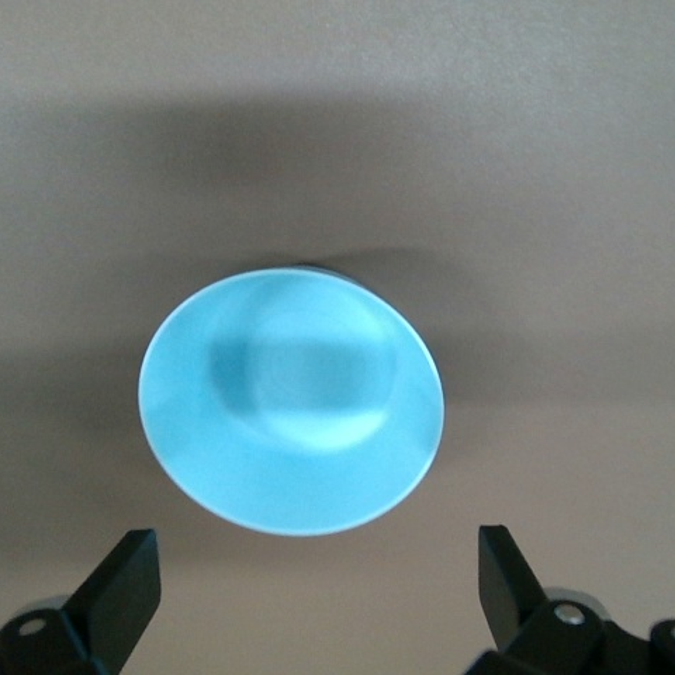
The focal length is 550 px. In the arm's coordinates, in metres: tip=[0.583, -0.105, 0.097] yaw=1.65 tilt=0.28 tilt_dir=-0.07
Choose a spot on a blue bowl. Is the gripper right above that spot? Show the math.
Blue bowl: at (293, 401)
Spot straight below the gripper: (338, 389)
Error right in the image ~ -0.021 m
Error up in the image ~ -0.006 m
Image right, in the arm's axes = (cos(yaw), sin(yaw)) = (cos(1.65), sin(1.65)) = (-0.079, 0.997)
Image up, in the arm's axes = (-sin(yaw), cos(yaw)) = (-0.997, -0.079)
Move = error right * image right + error up * image up = -0.021 * (-0.079, 0.997) + (-0.006) * (-0.997, -0.079) = (0.008, -0.020) m
New position = tip + move = (0.583, -0.105) + (0.008, -0.020) = (0.591, -0.125) m
Distance to move = sqrt(0.008**2 + (-0.020)**2) = 0.022 m
Lined up (within 0.02 m)? 0.022 >= 0.02, so no
